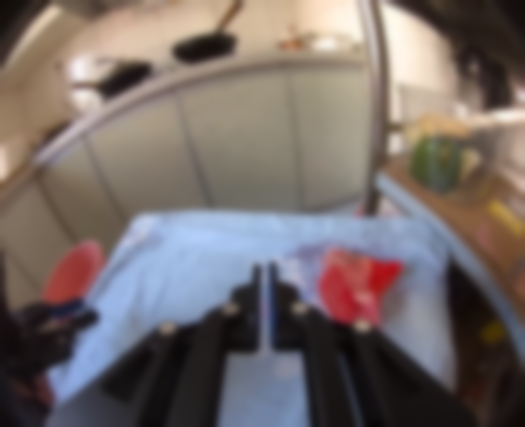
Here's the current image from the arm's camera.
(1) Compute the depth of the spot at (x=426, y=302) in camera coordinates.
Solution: 0.145 metres.
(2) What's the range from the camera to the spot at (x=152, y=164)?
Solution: 0.645 metres.
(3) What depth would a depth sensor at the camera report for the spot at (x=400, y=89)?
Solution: 0.212 metres.
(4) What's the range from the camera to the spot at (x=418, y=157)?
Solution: 0.230 metres.
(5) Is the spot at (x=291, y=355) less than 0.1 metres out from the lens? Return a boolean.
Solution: False
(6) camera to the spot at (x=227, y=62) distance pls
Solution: 0.506 metres.
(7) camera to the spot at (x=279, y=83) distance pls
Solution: 0.602 metres.
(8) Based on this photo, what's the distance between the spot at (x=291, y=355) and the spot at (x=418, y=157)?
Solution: 0.312 metres.
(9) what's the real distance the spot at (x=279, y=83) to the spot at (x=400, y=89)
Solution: 0.499 metres.
